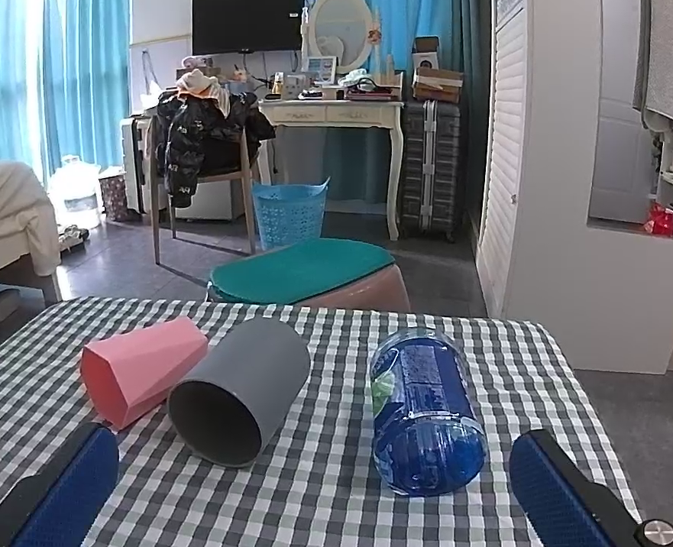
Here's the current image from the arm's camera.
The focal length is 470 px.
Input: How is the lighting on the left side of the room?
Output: It is very bright there, with light coming through the curtains and washing out some detail.
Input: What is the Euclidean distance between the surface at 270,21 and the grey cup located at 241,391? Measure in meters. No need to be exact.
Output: 2.8 metres or so.
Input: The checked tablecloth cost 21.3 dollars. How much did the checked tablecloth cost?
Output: The checked tablecloth cost 21.3 dollars.
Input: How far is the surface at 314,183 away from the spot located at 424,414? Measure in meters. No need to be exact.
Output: Somewhere around 2.7 metres.
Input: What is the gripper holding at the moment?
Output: Nothing
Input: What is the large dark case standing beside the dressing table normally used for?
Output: Packing belongings for travel
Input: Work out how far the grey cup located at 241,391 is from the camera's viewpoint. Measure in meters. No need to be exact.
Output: Roughly 0.3 metres.
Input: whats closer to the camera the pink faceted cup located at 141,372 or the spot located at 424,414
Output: The spot located at 424,414, I think.
